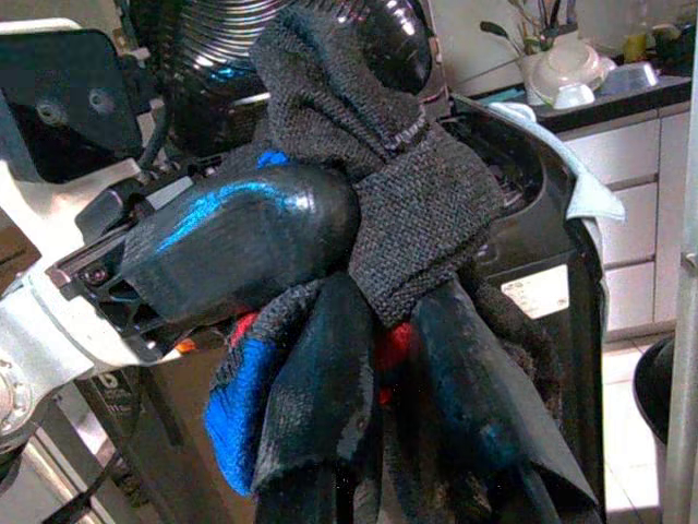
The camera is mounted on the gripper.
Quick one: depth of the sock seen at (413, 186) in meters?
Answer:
about 0.080m
